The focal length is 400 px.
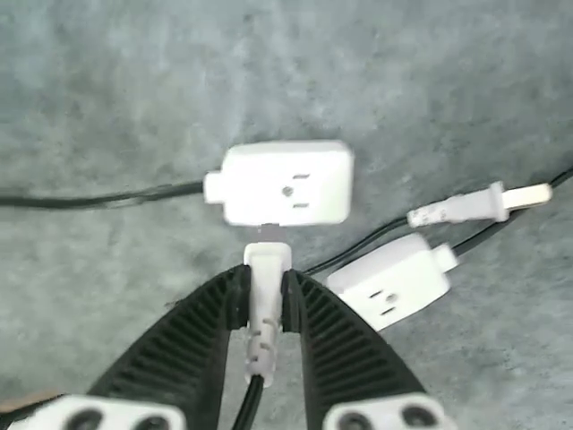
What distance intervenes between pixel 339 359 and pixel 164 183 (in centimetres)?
12.5

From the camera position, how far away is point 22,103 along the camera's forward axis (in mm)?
168

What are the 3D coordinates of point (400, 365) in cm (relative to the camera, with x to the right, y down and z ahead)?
(2.2, 3.1, 8.4)

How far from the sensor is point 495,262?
198 millimetres

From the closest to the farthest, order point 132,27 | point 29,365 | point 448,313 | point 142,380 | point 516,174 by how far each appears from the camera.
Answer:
point 142,380, point 132,27, point 516,174, point 448,313, point 29,365

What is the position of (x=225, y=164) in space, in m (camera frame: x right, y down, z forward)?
(-0.028, -0.020, 0.160)

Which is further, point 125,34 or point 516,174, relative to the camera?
point 516,174

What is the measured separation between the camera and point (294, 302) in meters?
0.114

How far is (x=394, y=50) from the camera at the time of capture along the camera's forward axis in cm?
15.6

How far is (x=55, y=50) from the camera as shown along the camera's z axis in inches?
6.22

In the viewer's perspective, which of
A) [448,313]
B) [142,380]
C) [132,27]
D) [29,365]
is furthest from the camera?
[29,365]

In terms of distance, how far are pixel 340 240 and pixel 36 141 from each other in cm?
14.2

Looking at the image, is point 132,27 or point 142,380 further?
point 132,27

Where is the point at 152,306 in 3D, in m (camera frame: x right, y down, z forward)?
(-0.076, 0.049, 0.215)

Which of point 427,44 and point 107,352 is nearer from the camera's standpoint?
point 427,44

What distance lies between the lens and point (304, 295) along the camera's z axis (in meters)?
0.116

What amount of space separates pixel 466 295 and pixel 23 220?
0.221 metres

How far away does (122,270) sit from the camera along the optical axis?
0.205 metres

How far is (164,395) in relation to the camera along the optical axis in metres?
0.072

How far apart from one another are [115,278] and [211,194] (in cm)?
8.3

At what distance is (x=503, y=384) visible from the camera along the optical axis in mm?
235

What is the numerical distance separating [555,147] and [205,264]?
0.548 ft

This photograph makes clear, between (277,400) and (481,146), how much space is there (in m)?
0.183
